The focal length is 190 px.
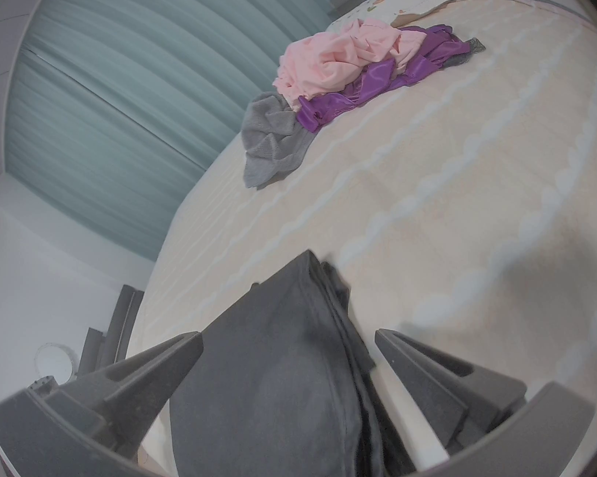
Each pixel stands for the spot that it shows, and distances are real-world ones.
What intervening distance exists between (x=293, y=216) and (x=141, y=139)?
1.742 meters

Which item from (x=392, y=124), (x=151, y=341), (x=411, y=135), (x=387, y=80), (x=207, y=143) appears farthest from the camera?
(x=207, y=143)

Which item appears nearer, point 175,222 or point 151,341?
point 151,341

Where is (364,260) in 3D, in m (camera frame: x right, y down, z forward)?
(0.052, 0.017, 0.144)

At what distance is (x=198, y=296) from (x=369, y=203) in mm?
323

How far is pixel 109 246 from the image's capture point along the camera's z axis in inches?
67.44

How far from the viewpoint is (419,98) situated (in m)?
0.179

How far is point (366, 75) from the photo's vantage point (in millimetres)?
228

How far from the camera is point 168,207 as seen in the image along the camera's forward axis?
165.8cm

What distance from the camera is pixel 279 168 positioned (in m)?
0.285

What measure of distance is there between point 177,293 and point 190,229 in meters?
0.288

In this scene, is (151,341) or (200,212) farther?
(200,212)

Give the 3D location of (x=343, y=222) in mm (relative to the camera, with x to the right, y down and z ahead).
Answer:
(42, -15, 177)

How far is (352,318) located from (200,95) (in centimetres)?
160.6

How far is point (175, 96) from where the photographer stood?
1008 mm

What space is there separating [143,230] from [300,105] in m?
2.360

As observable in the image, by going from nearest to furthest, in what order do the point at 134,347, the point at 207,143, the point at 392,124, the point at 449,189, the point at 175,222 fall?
the point at 449,189
the point at 392,124
the point at 134,347
the point at 175,222
the point at 207,143

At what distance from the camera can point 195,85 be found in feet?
3.276

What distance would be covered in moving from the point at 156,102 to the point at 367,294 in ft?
5.692

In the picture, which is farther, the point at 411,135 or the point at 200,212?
the point at 200,212

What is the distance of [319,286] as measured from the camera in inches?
5.54

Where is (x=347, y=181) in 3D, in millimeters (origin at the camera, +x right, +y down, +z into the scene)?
(53, -61, 198)

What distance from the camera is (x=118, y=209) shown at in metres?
1.518
